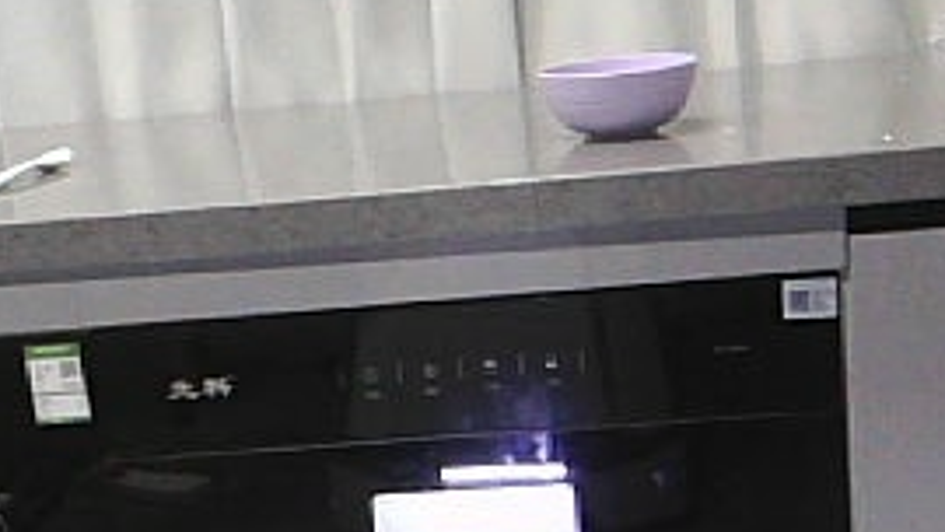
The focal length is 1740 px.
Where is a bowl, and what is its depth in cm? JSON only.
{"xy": [607, 92], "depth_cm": 136.9}
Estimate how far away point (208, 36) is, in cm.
191.1
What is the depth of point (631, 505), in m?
1.352
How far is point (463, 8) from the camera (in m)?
1.854
